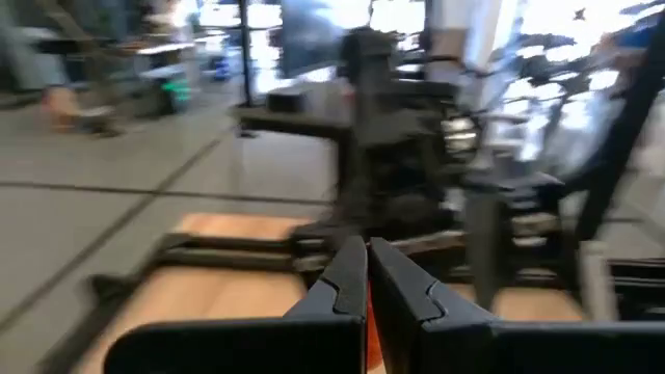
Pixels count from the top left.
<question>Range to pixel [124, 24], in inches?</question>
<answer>Roughly 167.1 inches.</answer>
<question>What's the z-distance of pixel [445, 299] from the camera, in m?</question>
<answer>It's about 0.066 meters away.</answer>
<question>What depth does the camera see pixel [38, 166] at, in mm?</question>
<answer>About 3053 millimeters.</answer>
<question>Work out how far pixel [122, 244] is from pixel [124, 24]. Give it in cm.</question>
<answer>Approximately 354.2 centimeters.</answer>
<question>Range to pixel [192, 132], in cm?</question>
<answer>I'd estimate 400.8 centimeters.</answer>
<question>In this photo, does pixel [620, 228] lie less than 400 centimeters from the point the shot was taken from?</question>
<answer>Yep</answer>
